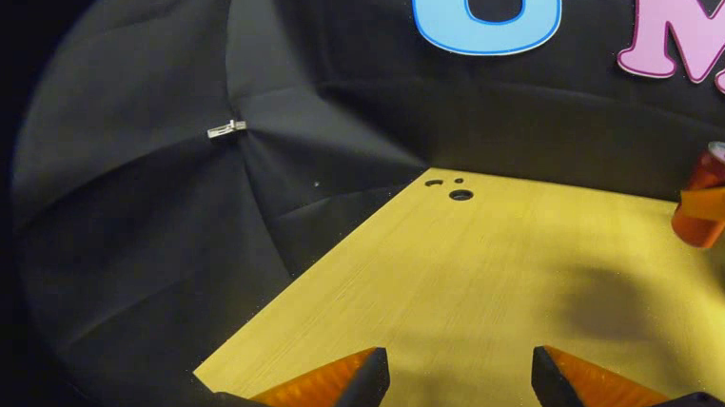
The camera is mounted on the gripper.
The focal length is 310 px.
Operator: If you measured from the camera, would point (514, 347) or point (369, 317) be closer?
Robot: point (514, 347)
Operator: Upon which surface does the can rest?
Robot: The can rests on the yellow wooden tabletop.
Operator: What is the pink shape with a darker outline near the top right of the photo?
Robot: It is a decorative cut-out of the letter M.
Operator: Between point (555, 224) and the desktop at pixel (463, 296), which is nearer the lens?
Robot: the desktop at pixel (463, 296)
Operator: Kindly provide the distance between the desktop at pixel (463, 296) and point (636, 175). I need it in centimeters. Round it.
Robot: about 49 cm
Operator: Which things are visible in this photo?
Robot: A tabletop, a can, black fabric, a metallic clip, decorative letters and orange gripper fingers.
